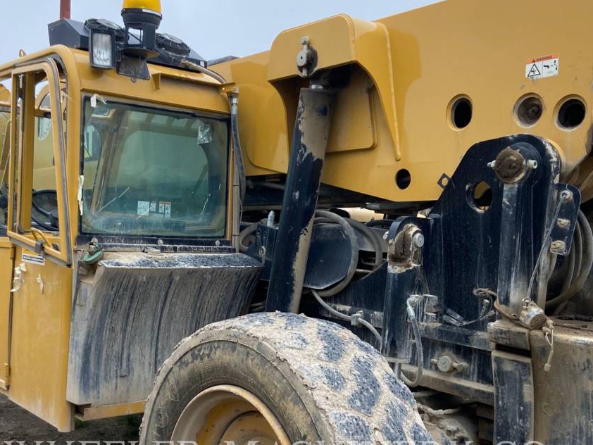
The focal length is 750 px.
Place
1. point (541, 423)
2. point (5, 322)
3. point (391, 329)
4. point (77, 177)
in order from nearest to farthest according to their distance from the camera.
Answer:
point (541, 423) < point (391, 329) < point (77, 177) < point (5, 322)

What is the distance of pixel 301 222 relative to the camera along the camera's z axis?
10.7 ft

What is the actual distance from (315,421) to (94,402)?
164 cm

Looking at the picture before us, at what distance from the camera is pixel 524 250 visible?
8.05ft

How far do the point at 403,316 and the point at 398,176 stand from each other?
60 cm

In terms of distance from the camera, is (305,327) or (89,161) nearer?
(305,327)

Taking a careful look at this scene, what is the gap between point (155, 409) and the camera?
2781 mm

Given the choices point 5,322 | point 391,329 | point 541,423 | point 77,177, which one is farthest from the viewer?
point 5,322

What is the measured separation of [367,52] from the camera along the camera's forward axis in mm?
3006

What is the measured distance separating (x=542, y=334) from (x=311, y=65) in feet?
4.72

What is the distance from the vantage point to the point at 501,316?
97.9 inches

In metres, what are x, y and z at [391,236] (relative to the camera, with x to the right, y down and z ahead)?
(0.35, 0.05, 2.83)

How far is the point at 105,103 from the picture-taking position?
352 cm

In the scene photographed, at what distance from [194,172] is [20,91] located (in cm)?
101

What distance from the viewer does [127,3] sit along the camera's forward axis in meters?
3.50

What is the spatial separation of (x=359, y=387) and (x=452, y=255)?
0.66 meters

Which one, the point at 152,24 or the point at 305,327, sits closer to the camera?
the point at 305,327

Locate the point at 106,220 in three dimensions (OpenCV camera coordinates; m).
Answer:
(-0.89, -0.01, 3.50)

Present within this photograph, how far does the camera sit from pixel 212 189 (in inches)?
153

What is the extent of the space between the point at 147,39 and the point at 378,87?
3.94 feet

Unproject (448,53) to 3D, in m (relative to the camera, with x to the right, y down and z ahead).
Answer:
(0.56, -0.62, 2.85)

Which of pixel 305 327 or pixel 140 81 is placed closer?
pixel 305 327

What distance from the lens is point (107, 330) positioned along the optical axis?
3.41 m
